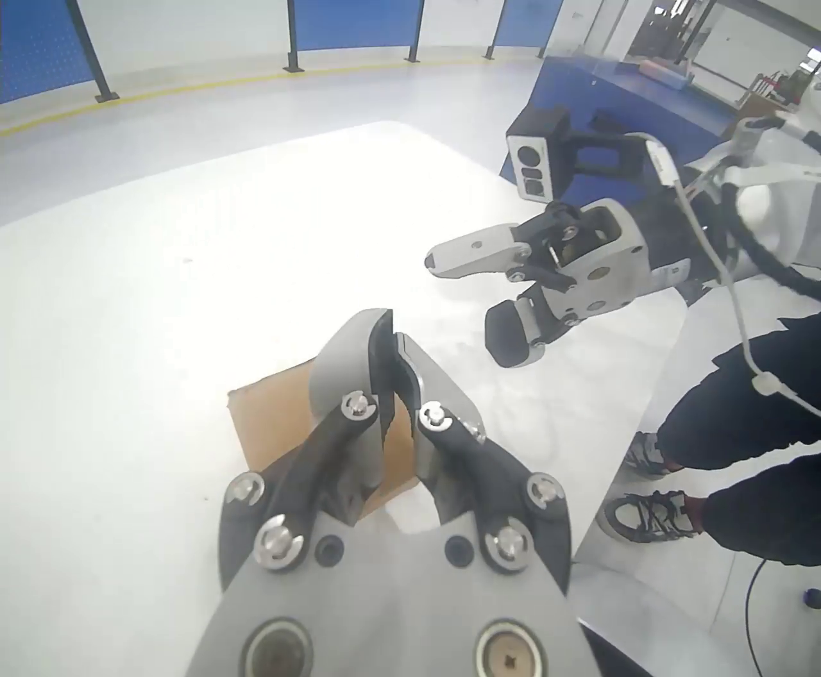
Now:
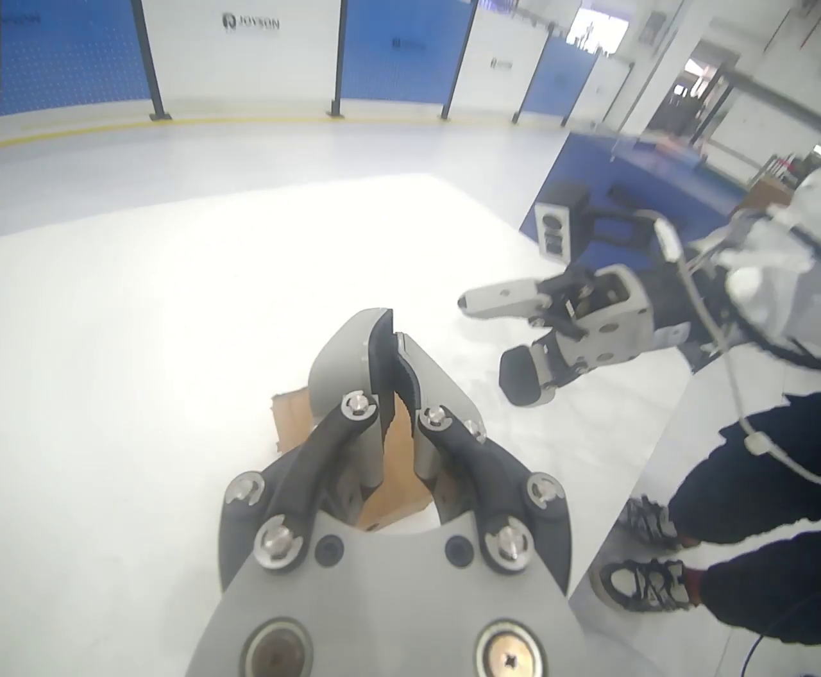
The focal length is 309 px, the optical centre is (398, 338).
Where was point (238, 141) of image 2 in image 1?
[193, 111]
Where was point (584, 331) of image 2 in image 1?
[571, 280]
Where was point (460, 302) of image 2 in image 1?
[427, 262]
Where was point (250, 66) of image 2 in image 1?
[194, 26]
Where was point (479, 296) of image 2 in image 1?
[448, 252]
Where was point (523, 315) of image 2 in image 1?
[499, 269]
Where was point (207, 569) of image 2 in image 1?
[188, 579]
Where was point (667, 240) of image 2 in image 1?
[662, 161]
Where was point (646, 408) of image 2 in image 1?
[642, 352]
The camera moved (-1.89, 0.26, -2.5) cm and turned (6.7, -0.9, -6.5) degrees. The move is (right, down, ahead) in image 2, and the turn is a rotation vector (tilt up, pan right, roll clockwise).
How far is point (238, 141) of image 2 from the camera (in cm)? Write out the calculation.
Same point in image 1: (193, 111)
Lens distortion: too large to triangulate
Depth ≈ 213.3 cm
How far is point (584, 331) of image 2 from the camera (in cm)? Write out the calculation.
Same point in image 1: (571, 280)
Lens distortion: small
With the camera's turn undone = (571, 280) rotated by (-6.7, 0.9, 6.5) degrees = (579, 336)
Disparity in x = 579 - 584 = -5 px, too small to triangulate
Depth ≈ 19.9 cm
